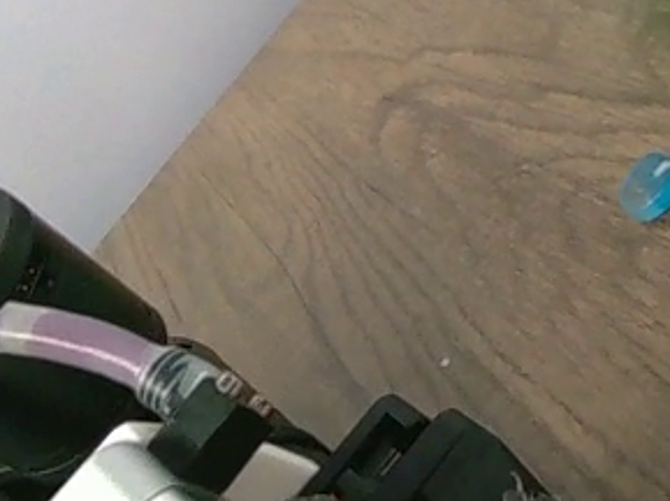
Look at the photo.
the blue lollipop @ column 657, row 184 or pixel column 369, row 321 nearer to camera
blue lollipop @ column 657, row 184

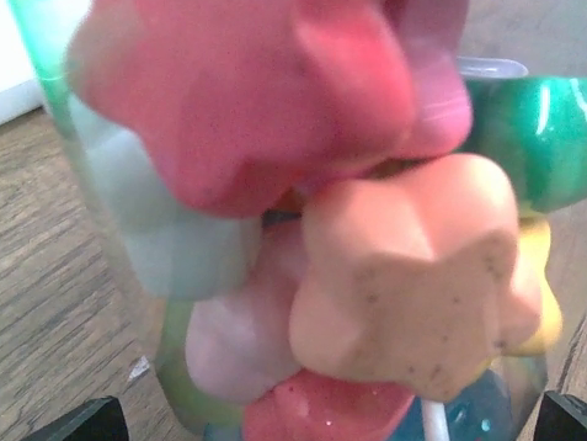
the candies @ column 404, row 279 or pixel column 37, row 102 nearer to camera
candies @ column 404, row 279

